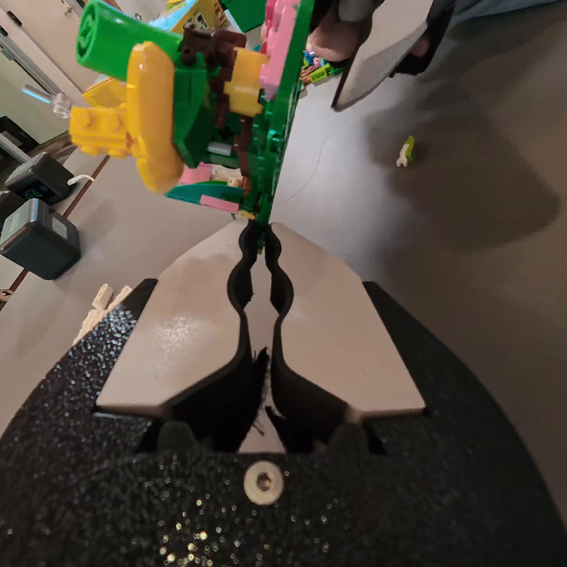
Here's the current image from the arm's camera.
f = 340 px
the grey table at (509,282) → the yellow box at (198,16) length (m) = 0.683
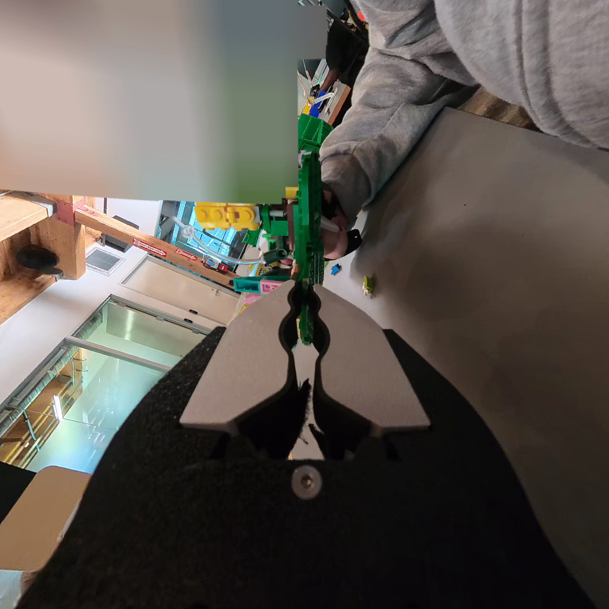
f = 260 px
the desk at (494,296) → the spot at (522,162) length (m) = 0.090
